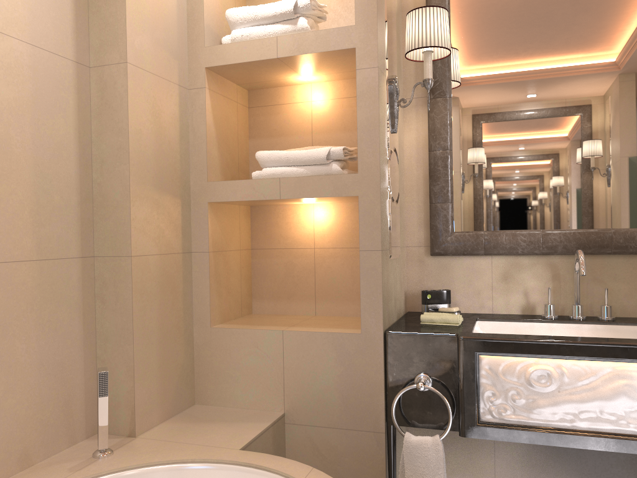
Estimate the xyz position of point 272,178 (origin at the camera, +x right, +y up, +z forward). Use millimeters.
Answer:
(-173, 226, 2058)

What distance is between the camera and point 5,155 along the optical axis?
60.8 inches

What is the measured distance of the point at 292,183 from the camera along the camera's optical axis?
2033mm

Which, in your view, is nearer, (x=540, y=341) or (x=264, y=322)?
(x=540, y=341)

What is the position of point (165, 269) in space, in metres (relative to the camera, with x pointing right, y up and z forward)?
(-0.55, -0.11, 2.00)

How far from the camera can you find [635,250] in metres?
2.08

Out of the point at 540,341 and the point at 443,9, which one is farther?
the point at 443,9

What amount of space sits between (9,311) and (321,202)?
122cm

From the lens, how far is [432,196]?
233cm

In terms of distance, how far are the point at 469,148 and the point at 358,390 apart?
109cm

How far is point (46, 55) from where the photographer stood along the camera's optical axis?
1688mm

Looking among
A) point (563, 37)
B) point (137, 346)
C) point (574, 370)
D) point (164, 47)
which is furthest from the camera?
point (563, 37)

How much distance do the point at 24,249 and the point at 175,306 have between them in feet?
1.98

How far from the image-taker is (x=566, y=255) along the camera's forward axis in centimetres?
219

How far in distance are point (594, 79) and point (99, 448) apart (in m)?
2.18

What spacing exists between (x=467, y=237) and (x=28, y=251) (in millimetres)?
1609

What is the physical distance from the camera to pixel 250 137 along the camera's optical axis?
2.50m

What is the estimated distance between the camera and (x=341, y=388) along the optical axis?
1.98 m

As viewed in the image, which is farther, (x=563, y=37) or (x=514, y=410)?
(x=563, y=37)

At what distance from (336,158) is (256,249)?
673 millimetres

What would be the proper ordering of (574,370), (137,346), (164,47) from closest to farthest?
(574,370) < (137,346) < (164,47)

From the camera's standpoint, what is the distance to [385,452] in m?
1.94

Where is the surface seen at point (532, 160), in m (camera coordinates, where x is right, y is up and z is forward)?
(0.86, 0.32, 2.21)
